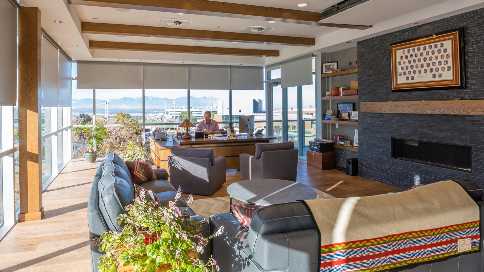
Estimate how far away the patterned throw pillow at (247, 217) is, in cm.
218.2
